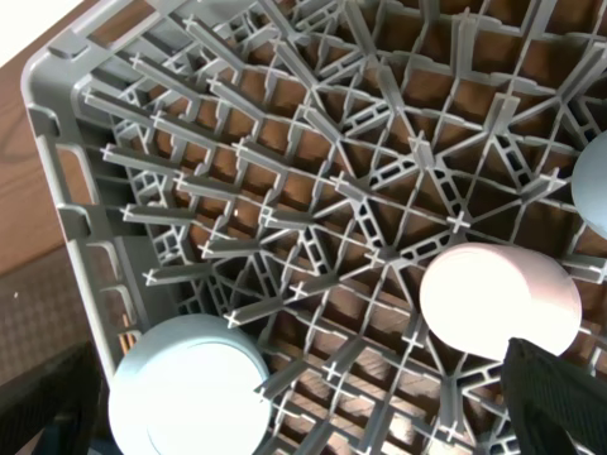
- the spot at x=133, y=51 minus the spot at x=406, y=220 depth (cm): 5.6
- the spot at x=213, y=319 depth value (cm): 32.5
- Distance (the spot at x=76, y=427, the spot at x=133, y=51) (cm): 37.5
- depth to the spot at x=530, y=89 (cm): 28.8
- the spot at x=429, y=114 observed depth (cm): 31.3
- greater camera distance (the spot at x=496, y=168, the spot at x=76, y=427): spot at x=496, y=168
